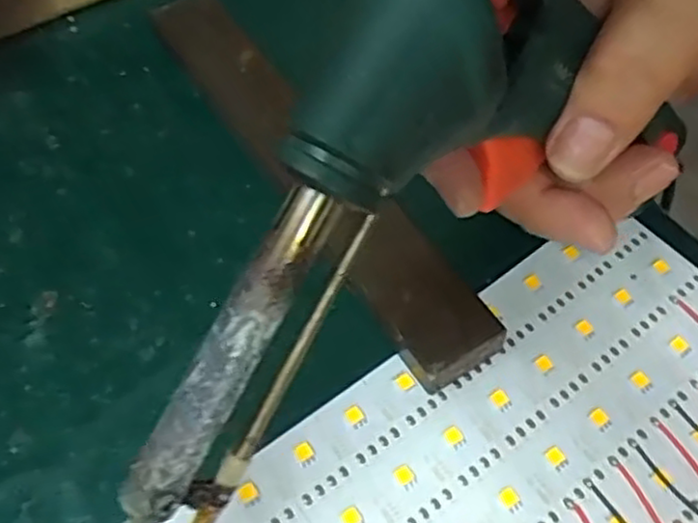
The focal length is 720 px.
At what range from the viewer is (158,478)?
160mm

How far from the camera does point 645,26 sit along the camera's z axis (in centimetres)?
17.3

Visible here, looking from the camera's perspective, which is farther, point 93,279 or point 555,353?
point 93,279

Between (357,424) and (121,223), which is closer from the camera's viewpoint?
(357,424)

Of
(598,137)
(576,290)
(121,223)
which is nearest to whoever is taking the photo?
(598,137)

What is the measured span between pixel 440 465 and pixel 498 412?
0.025 metres

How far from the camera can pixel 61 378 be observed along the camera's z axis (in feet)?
0.771

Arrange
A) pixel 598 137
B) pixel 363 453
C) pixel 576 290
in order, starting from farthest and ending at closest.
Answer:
pixel 576 290 > pixel 363 453 > pixel 598 137

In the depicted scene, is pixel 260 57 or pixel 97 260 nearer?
pixel 97 260

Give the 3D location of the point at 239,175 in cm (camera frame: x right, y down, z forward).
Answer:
(-4.2, -3.3, 27.9)

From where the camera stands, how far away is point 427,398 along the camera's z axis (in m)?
0.226

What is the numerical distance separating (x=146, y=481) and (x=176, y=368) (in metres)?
0.076

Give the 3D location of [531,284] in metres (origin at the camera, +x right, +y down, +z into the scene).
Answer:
(0.063, 0.008, 0.248)

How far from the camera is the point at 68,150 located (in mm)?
291

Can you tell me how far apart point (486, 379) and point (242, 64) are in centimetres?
16.1

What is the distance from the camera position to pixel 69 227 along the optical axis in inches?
10.67

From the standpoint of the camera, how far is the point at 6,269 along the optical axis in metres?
0.260

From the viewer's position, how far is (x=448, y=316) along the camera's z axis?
0.737ft

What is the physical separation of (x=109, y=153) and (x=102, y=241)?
4.5 cm

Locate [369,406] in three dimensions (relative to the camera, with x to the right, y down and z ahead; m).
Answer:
(0.006, 0.045, 0.225)

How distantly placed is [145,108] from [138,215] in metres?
0.055

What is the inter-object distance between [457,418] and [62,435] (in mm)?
119

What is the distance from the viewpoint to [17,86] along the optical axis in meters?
0.313
